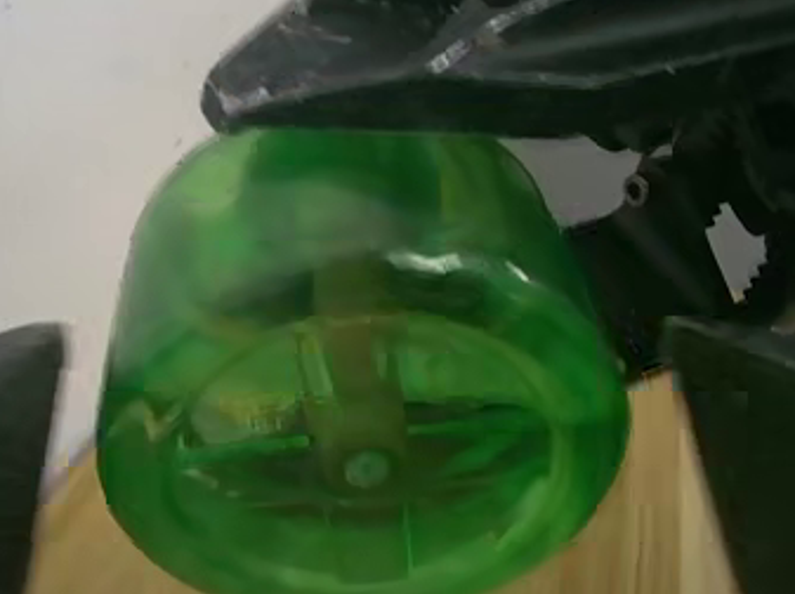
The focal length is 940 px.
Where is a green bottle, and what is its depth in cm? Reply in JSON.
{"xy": [359, 420], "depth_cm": 9.7}
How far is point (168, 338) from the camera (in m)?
0.093
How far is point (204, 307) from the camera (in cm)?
9.1
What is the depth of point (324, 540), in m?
0.105
